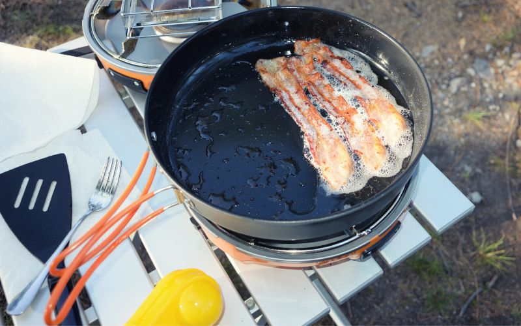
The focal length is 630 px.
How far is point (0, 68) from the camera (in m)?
0.693
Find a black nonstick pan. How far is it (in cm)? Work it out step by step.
Position in the image: (260, 133)
Endpoints: (146, 135), (430, 108)
Apparent size = √((430 - 146)² + (135 - 108)²) = 285 px
Real size ≈ 27.4 cm
Distance = focal length × real size / apparent size = 630 × 27.4 / 285 = 60.6 cm
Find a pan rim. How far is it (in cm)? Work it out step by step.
Position in the image: (314, 219)
Endpoints: (146, 119), (431, 125)
Apparent size = √((431 - 146)² + (125 - 119)²) = 285 px
Real size ≈ 22.9 cm
Distance = focal length × real size / apparent size = 630 × 22.9 / 285 = 50.6 cm
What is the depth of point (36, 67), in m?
0.695
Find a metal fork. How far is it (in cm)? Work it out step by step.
Position in the image: (93, 207)
Endpoints: (12, 315), (120, 161)
Apparent size = √((120 - 12)² + (315 - 161)²) = 188 px
Real size ≈ 18.8 cm
Distance = focal length × real size / apparent size = 630 × 18.8 / 188 = 63.0 cm
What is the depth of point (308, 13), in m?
0.637
